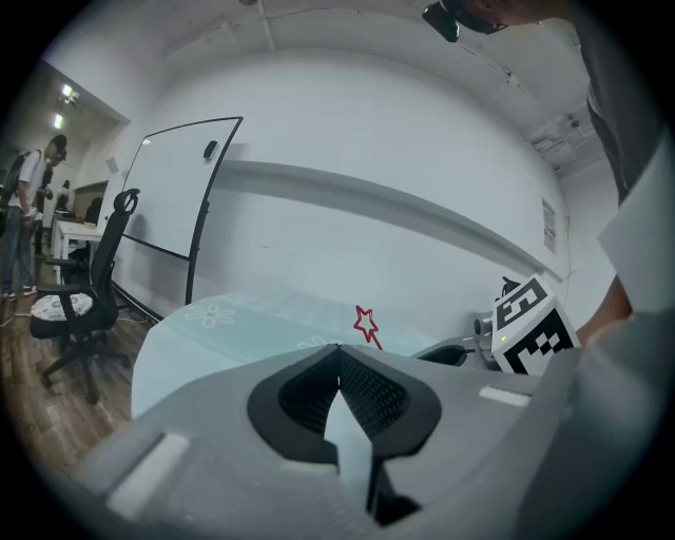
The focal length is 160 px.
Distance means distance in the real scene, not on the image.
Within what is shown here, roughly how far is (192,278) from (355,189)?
1122mm

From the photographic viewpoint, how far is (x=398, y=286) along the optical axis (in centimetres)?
101.5

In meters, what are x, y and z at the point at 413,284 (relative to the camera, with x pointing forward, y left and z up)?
(1.017, -0.518, -0.112)

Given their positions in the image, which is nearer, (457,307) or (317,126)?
(317,126)

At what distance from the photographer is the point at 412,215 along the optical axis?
1.007 metres

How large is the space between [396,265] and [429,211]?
1.461 ft

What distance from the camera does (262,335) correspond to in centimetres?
40.3

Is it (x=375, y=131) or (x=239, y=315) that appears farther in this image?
(x=375, y=131)

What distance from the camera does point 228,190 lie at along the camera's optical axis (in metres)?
0.977

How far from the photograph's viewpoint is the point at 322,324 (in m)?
0.598

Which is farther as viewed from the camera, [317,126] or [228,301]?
[317,126]

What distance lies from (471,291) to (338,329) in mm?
1147

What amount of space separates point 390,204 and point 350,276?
560mm

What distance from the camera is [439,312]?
1.025 meters

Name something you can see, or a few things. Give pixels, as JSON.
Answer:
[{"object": "star", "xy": [366, 324]}]

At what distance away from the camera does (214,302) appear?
0.501 metres

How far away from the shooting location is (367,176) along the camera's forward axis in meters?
0.839

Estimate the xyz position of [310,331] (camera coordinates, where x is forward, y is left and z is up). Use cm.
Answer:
(51.1, 9.2, -21.6)
